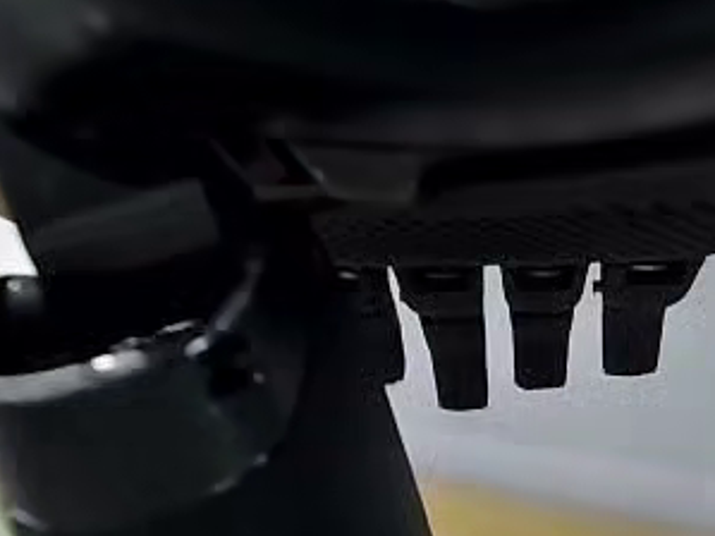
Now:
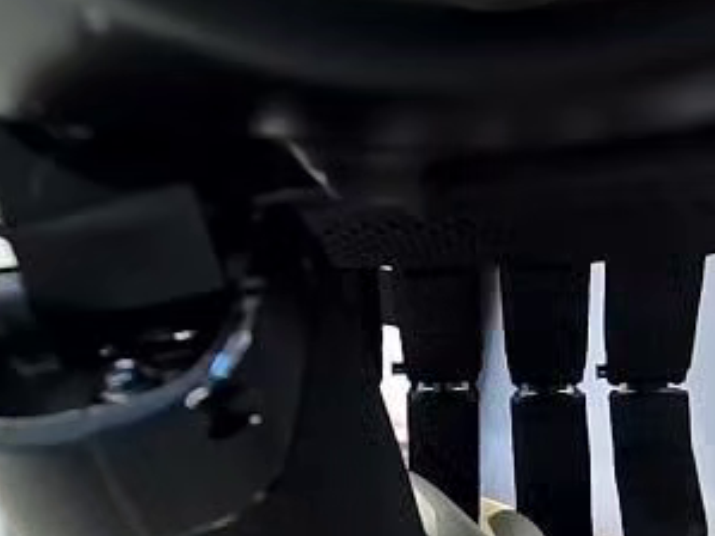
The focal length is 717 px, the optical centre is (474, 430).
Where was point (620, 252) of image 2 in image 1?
on the gripper
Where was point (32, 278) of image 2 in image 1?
on the gripper
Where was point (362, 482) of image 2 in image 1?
on the gripper
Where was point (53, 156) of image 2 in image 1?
on the gripper
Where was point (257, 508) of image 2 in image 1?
on the gripper
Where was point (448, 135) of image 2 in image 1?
on the gripper
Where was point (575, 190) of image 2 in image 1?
on the gripper
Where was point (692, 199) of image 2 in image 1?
on the gripper
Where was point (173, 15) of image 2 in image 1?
on the gripper
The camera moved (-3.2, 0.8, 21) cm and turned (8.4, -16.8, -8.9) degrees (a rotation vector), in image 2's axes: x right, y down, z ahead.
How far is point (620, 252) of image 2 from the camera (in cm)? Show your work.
In image 1: it moves with the camera, so can't triangulate
Depth ≈ 7.5 cm
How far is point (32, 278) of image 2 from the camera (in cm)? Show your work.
In image 1: it moves with the camera, so can't triangulate
Depth ≈ 5.5 cm
